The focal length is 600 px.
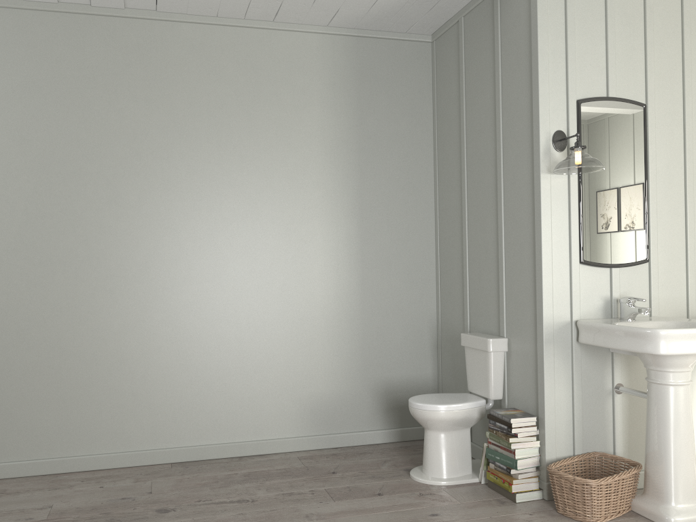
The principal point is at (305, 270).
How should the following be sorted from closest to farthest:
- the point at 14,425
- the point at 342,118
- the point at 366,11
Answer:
the point at 14,425
the point at 366,11
the point at 342,118

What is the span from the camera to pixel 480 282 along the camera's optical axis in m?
3.60

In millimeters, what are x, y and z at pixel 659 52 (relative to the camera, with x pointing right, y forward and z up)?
(1884, 3198, 1159)

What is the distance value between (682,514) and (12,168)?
3.87m

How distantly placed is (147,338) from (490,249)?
212cm

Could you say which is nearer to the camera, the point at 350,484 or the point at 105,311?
the point at 350,484

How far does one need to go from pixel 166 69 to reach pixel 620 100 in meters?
2.59

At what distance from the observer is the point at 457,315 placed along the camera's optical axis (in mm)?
3889

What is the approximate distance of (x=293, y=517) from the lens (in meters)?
2.86

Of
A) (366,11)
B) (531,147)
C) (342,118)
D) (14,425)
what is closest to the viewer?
(531,147)

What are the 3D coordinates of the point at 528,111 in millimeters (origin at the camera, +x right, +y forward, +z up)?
(1154, 3112, 825)

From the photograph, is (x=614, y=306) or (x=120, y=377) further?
(x=120, y=377)

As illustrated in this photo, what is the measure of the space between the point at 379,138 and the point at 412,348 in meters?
1.44

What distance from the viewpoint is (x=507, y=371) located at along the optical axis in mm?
3341

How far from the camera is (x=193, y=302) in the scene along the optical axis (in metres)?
3.75

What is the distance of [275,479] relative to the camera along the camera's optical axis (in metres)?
3.38

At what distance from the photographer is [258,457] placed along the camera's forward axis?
3798mm

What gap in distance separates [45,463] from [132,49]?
2532mm

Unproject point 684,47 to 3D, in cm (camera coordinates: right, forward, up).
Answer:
(203, 322, 120)

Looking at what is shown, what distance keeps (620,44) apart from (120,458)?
364 cm

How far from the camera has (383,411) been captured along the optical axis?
4056 millimetres

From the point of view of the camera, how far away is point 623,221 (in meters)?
3.12

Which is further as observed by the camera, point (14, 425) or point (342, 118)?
point (342, 118)
